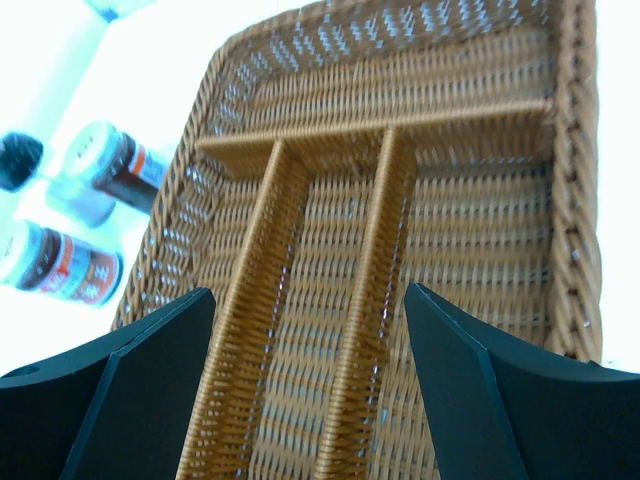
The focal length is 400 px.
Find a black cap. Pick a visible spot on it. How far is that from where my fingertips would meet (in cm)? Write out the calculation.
Where the fingertips would meet: at (308, 294), depth ≈ 14.9 cm
Black cap: at (15, 160), depth ≈ 37.9 cm
Forward = object depth - fingertip depth = 37.9 - 14.9 = 23.0 cm
Right of the fingertips ≈ -29.4 cm
Down from the fingertips ≈ -10.0 cm
Total distance = sqrt(forward^2 + right^2 + down^2) = sqrt(23.0^2 + (-29.4)^2 + (-10.0)^2) = 38.6 cm
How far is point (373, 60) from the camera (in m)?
0.334
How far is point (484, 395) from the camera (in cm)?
7.7
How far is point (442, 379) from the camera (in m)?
0.104
